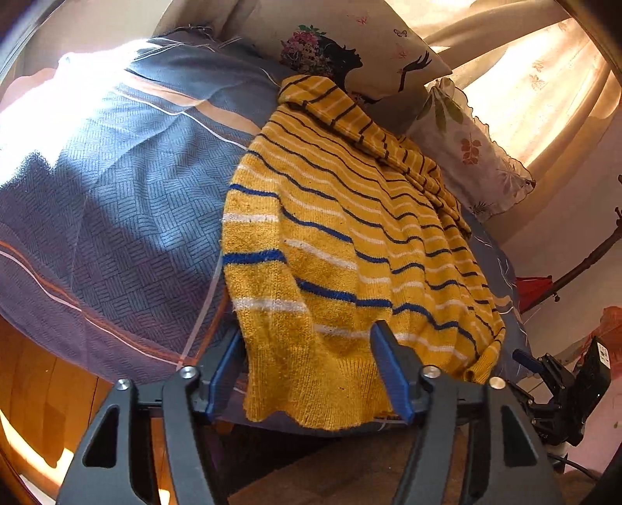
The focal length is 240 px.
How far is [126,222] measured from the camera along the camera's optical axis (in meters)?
0.086

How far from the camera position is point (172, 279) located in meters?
0.097

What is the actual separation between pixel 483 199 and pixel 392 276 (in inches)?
25.64

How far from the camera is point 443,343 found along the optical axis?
0.155 m

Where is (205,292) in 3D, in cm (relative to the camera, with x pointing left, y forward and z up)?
(5.0, 10.6, -1.5)

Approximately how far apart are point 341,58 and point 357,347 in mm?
477

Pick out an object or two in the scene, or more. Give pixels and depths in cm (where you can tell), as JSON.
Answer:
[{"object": "yellow knit sweater", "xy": [342, 241], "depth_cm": 14.9}, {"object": "blue plaid bedspread", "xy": [109, 187]}]

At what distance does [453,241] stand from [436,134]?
33.8 centimetres

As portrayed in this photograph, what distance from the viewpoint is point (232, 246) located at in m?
0.105

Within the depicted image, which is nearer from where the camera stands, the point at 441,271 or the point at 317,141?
the point at 441,271

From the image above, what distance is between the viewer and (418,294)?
15.7cm

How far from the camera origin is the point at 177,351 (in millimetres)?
95

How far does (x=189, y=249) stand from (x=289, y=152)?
0.410ft

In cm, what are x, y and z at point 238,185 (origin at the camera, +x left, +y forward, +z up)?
(4.1, 12.6, 4.3)

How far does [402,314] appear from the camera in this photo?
0.483 ft

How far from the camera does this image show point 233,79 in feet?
0.780

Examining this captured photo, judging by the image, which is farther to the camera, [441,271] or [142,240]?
[441,271]

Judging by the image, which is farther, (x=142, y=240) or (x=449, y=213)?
(x=449, y=213)
